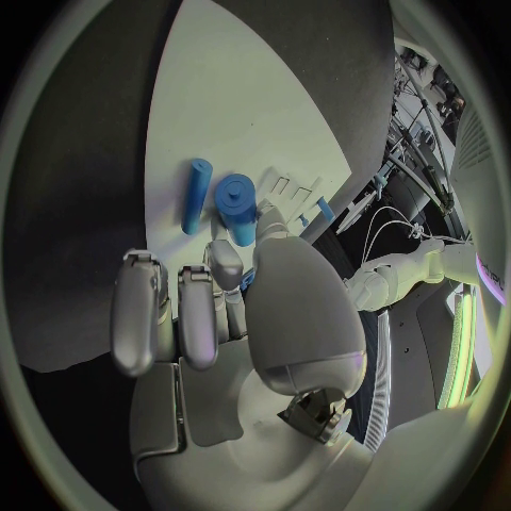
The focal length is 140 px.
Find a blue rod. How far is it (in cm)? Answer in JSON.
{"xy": [195, 195], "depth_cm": 8.8}
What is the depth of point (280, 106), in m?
0.084
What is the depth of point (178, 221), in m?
0.113
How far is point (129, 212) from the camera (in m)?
0.079
